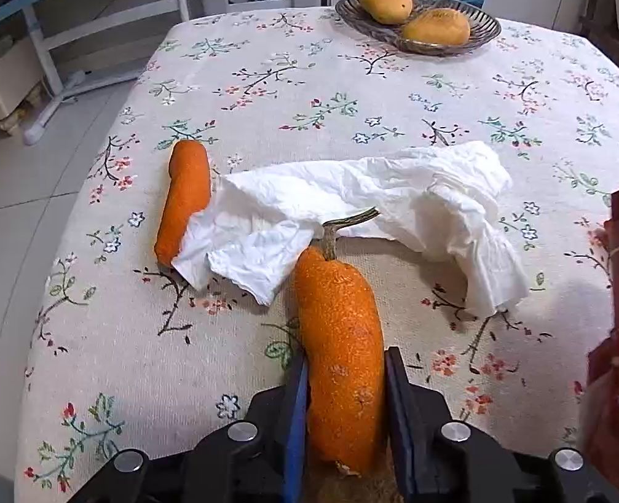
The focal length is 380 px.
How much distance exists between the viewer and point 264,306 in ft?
0.47

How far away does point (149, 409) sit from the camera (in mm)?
118

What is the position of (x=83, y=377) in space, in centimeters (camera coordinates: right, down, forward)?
(-9.0, 4.8, 12.4)

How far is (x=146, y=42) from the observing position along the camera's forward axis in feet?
3.93

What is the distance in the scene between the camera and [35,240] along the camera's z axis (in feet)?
2.46

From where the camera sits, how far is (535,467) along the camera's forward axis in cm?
6.2

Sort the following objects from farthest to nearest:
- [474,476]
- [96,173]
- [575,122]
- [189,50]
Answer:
1. [189,50]
2. [575,122]
3. [96,173]
4. [474,476]

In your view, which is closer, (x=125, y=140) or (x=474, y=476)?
(x=474, y=476)

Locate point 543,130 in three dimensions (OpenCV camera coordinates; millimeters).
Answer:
(154, -83, 208)

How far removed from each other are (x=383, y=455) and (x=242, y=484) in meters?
0.04

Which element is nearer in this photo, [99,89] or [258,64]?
[258,64]

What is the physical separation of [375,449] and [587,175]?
0.20 metres

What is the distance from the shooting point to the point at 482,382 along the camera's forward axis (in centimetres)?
12.0

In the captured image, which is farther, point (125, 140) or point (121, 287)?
point (125, 140)

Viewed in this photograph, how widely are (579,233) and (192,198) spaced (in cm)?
18.7

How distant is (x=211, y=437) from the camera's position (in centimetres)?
7.6

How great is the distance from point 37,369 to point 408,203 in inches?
6.69

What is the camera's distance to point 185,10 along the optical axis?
965 millimetres

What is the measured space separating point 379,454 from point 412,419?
0.79 inches

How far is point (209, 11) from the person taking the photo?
967mm

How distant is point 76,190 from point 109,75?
0.63 meters

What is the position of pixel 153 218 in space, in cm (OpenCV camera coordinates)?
(-7.5, -1.6, 17.1)

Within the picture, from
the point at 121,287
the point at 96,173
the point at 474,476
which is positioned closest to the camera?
the point at 474,476
